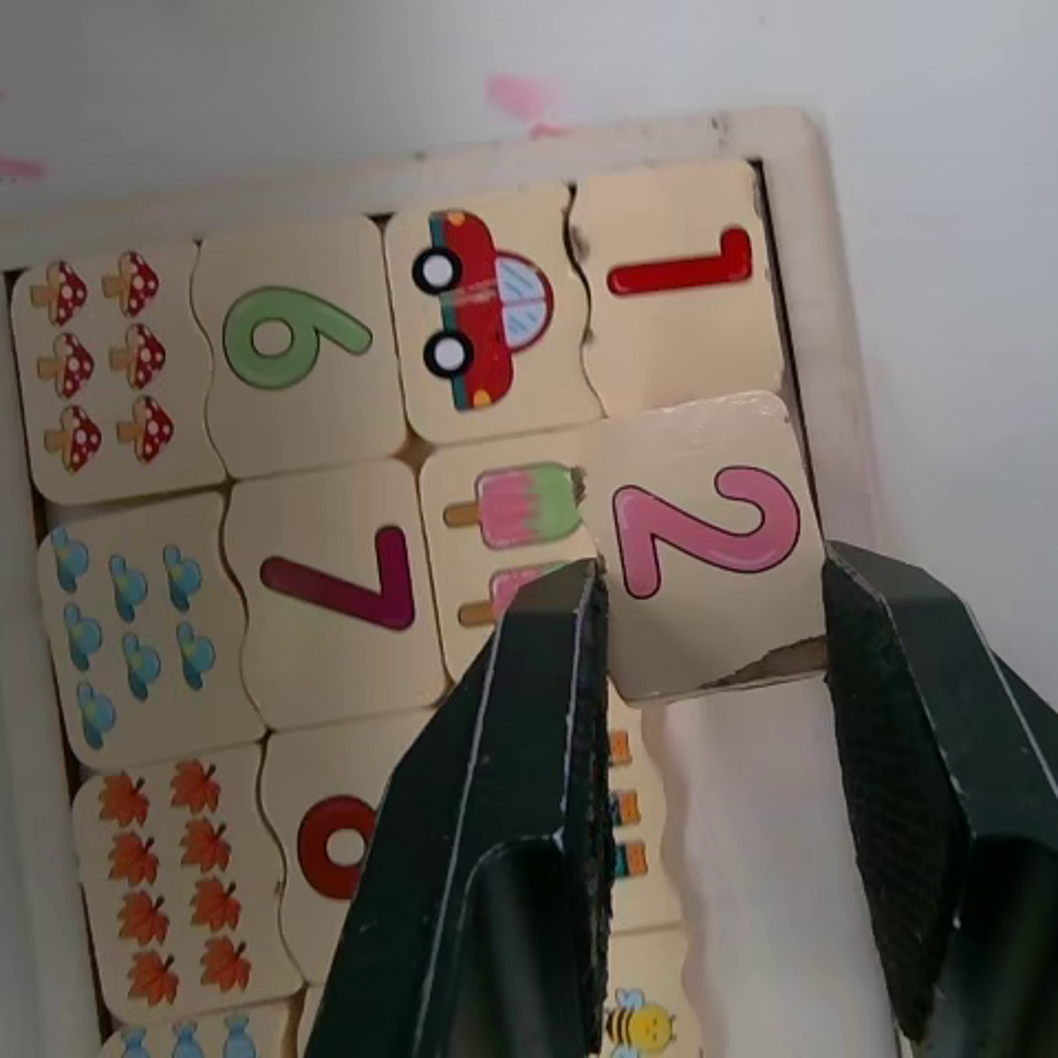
Q: How wide must the gripper open to fit around the tile near [294, 296]? Report lengths in mm. Just the number.
A: 26
Q: From the camera, how far is the puzzle board? Report lengths in mm. Just the number.
A: 125
Q: Tell me the distance from the camera to the tile near [294, 296]. Report lengths in mm. Just the number.
A: 126
Q: What is the direct line distance between the puzzle board near [294, 424] and the tile near [294, 296]? Report lengths in mm. Just the number.
A: 19
